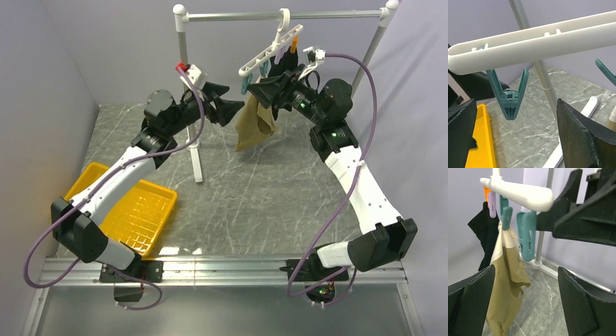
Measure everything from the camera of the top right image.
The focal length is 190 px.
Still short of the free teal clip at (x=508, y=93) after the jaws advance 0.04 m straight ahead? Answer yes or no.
no
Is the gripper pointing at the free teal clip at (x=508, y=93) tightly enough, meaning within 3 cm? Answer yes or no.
yes
